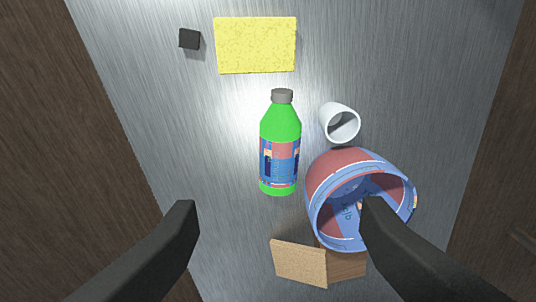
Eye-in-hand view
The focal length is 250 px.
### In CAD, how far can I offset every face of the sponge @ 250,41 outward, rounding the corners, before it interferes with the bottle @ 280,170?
24 millimetres.

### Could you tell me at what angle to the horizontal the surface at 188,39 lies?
0°.

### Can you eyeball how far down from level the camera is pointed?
60°.

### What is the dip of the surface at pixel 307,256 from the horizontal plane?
29°.

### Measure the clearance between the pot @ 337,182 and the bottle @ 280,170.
13 millimetres.

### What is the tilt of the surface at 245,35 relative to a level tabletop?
0°.

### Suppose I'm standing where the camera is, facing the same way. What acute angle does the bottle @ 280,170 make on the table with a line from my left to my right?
89°.

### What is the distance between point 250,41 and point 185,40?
79 millimetres.

